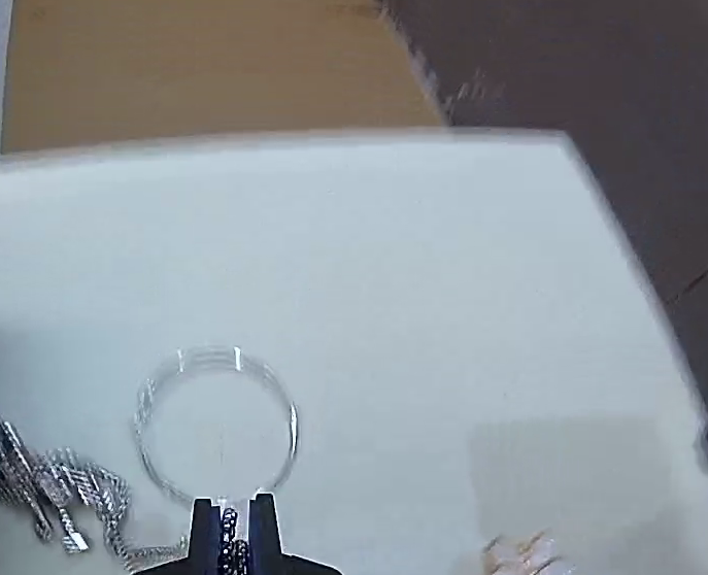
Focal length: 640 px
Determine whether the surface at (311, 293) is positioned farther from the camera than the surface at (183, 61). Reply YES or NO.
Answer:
NO.
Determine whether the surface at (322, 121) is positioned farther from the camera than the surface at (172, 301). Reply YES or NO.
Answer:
YES.
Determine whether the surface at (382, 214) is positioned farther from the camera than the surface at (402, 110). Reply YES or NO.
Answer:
NO.
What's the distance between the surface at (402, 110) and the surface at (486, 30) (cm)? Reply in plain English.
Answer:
Best guess: 19.9 cm.
